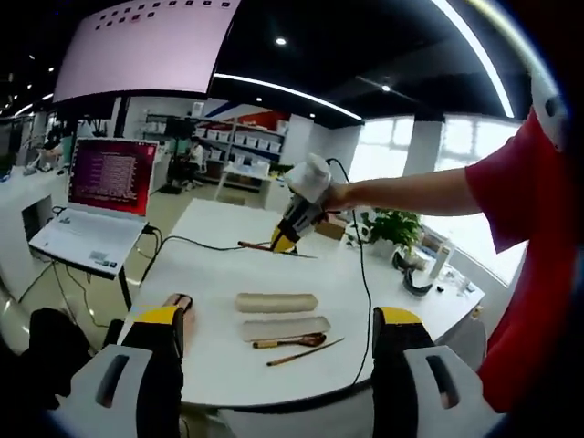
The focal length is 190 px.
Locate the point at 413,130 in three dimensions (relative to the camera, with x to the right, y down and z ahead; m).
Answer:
(2.417, -1.721, 2.779)

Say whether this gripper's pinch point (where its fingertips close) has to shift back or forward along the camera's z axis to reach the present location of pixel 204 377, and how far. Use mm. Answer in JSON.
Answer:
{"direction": "forward", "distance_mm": 122}

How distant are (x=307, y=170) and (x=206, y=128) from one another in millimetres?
6204

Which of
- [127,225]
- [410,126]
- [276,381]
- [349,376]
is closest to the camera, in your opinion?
[276,381]

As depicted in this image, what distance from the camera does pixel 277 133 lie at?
18.862ft

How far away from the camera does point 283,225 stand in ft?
1.290

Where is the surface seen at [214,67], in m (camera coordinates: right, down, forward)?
(-0.180, -0.388, 0.344)

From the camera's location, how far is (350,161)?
4926 mm

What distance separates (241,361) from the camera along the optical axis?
310 millimetres

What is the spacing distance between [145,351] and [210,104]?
6.931 meters

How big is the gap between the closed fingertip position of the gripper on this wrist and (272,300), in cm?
41.6

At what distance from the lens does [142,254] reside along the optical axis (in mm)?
1608

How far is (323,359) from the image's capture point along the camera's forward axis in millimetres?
359

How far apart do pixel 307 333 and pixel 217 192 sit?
133.40 inches

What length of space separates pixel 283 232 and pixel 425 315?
2.409 feet

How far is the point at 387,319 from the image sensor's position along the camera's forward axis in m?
0.086

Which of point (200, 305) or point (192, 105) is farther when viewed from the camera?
point (192, 105)

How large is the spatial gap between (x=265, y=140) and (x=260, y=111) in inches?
42.93

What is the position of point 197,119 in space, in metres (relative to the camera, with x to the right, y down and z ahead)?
(-2.844, -3.280, 5.082)

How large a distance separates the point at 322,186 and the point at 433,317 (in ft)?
2.606

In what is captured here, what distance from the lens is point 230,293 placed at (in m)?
0.503

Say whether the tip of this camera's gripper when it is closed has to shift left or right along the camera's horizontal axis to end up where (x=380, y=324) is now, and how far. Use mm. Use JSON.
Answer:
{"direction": "right", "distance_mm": 52}

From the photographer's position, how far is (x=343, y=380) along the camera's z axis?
0.305 metres

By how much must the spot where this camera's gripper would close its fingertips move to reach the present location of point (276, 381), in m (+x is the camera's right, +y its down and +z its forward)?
(-0.018, 0.265, 0.159)

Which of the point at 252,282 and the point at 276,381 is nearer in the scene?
the point at 276,381

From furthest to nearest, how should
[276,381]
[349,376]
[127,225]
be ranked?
[127,225]
[349,376]
[276,381]

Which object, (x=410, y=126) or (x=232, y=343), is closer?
(x=232, y=343)
